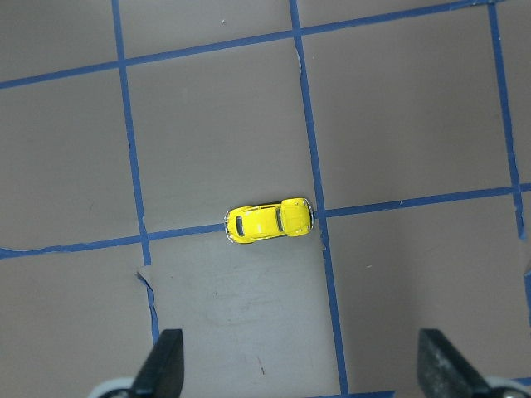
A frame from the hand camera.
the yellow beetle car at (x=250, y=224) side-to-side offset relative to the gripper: 3.6 cm left
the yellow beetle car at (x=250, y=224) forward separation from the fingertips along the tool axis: 31.2 cm
